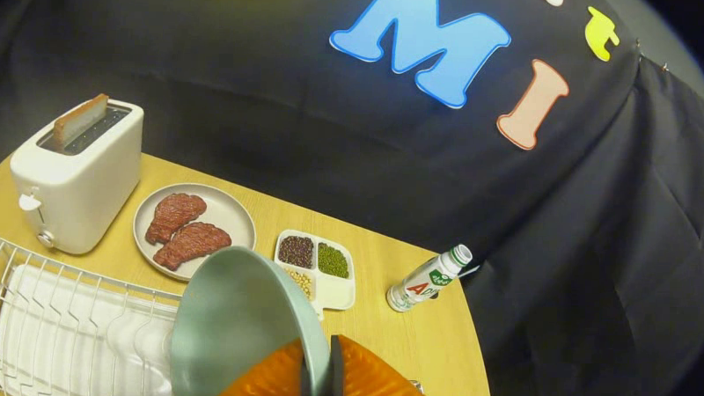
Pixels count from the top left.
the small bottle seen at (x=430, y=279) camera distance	463 millimeters
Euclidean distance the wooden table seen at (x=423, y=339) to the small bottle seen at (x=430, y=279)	156 millimeters
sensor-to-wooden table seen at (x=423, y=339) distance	488 millimeters
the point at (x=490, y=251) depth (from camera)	930 millimeters
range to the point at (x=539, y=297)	755 millimeters
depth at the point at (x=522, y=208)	845 millimeters
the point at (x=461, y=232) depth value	897 millimeters
